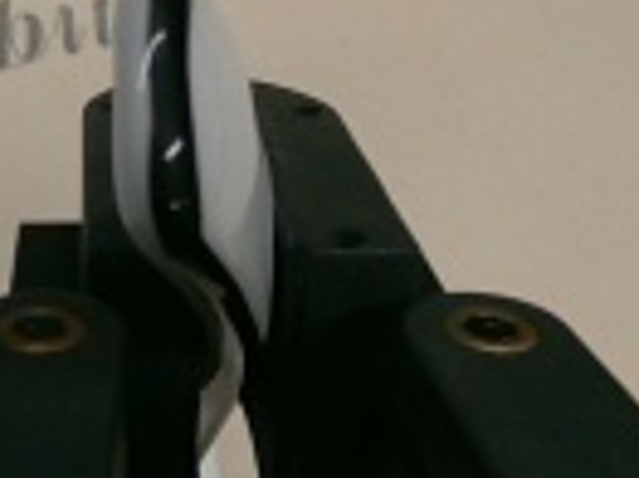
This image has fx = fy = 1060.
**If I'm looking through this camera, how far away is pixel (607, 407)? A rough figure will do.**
The camera is 7 centimeters from pixel (607, 407).

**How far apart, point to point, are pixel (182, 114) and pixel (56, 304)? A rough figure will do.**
2 centimeters or so.

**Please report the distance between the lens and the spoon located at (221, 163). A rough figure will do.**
Around 9 centimeters.

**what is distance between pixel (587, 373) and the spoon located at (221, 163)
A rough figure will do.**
approx 3 centimeters

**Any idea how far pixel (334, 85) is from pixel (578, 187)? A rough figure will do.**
Straight line: 6 centimeters.

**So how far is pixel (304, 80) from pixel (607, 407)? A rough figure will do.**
I'd say 17 centimeters.

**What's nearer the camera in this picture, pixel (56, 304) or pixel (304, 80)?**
Pixel (56, 304), I think.

